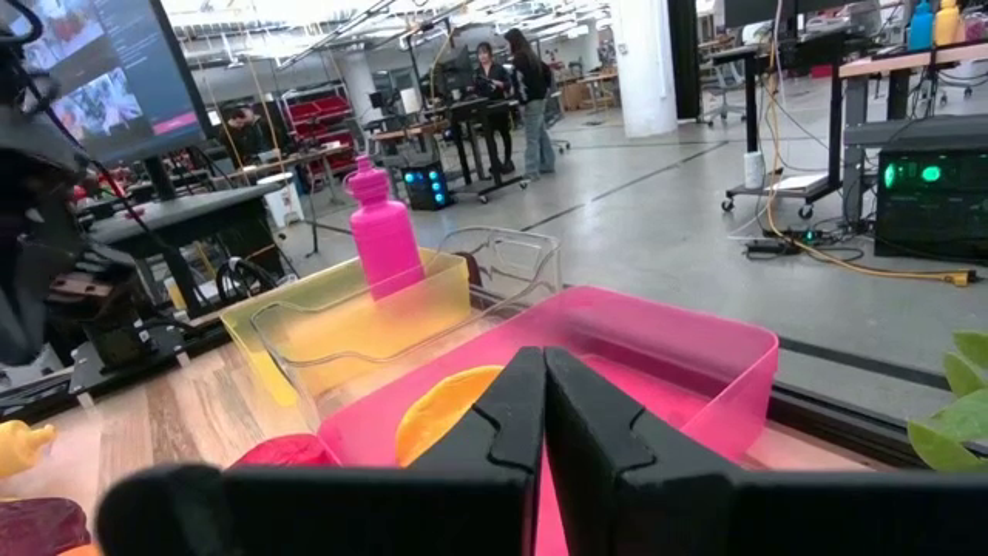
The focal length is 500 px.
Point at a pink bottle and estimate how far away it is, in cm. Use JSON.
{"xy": [378, 221], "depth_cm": 59.6}
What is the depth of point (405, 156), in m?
5.566
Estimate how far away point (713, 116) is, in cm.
668.4
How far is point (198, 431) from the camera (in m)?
0.484
